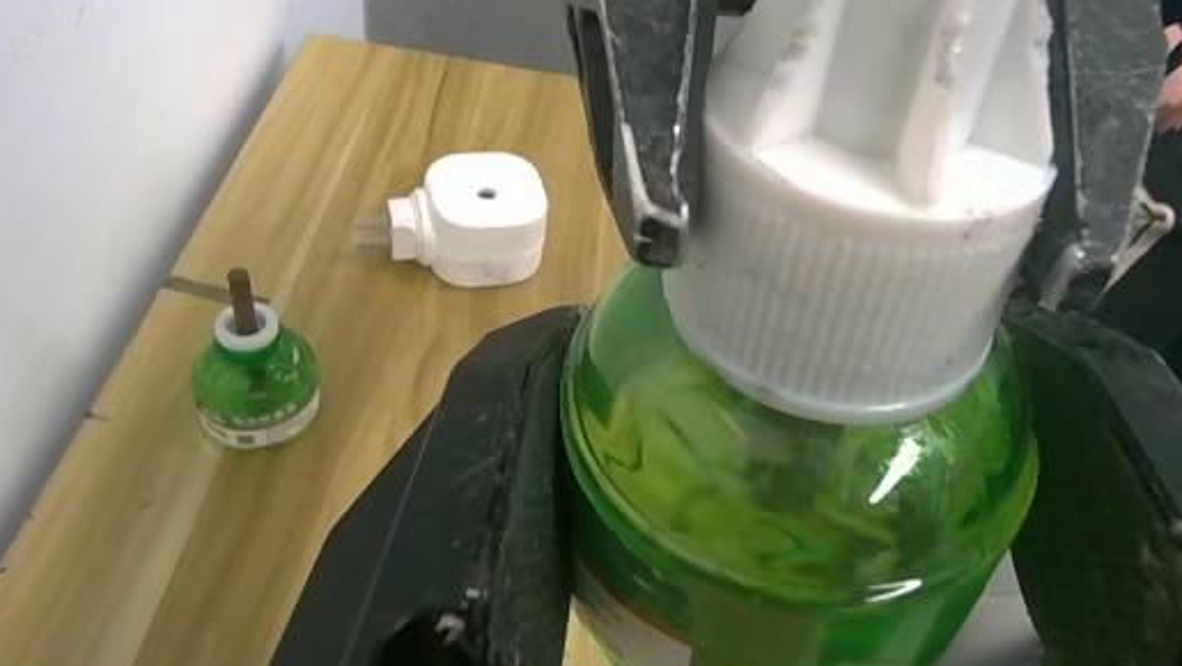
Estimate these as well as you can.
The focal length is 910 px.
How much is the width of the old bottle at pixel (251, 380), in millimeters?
~42 mm
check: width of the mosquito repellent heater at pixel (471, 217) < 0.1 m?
yep
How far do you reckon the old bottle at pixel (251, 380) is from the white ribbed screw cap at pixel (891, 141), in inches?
~13 in
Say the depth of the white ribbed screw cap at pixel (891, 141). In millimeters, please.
~58 mm
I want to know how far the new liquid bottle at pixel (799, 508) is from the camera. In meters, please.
~0.07 m
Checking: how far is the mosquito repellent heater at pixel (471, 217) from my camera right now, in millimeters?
~398 mm
